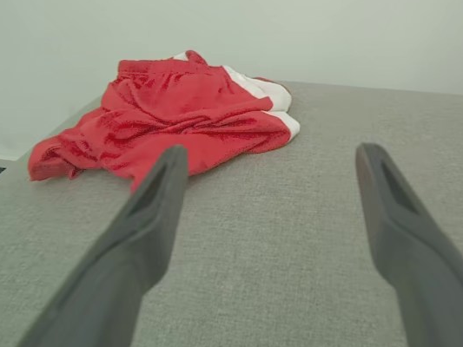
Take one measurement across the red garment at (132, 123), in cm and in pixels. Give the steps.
Actual span: about 23.1 cm
Endpoints: (34, 149), (281, 86)
Span in pixels = sqrt((281 - 34)^2 + (149 - 86)^2) = 255 px
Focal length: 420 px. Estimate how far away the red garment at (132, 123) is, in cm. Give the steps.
Distance from the camera = focal length * actual span / span in pixels = 420 * 23.1 / 255 = 38.0 cm
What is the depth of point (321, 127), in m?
0.39
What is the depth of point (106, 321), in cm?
6.5
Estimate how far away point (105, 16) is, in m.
0.68
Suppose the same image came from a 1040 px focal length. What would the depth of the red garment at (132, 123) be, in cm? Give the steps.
Distance from the camera = focal length * actual span / span in pixels = 1040 * 23.1 / 255 = 94.2 cm
